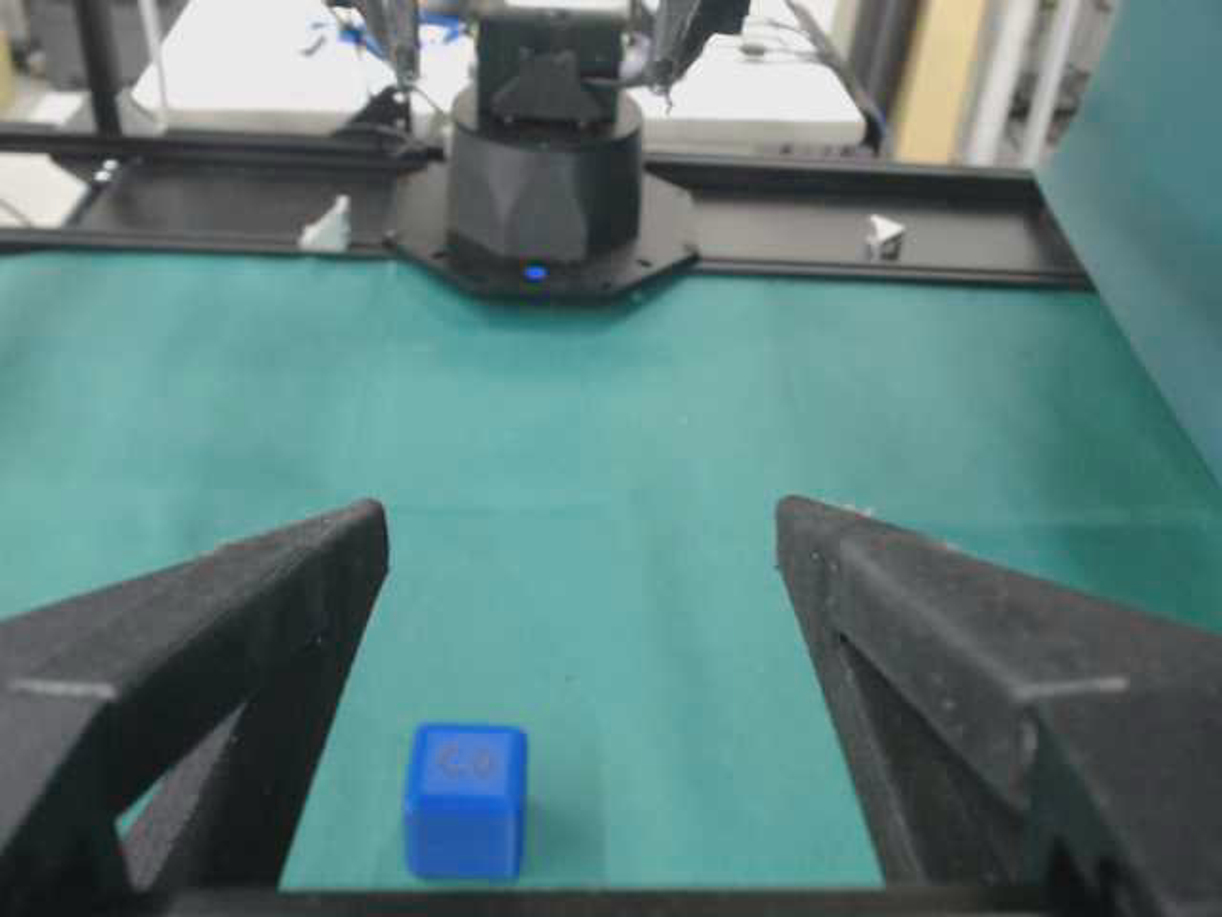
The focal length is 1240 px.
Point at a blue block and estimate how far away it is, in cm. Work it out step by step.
Position in the image: (464, 801)
Opposite edges: (465, 726), (465, 877)
Span in the image = 877 - 726 = 151 px
Real span ≈ 5.1 cm
Depth = focal length · real span / span in the image = 1240 · 5.1 / 151 = 41.9 cm
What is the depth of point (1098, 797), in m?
0.078
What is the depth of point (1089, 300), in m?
0.786
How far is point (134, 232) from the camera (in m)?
0.749
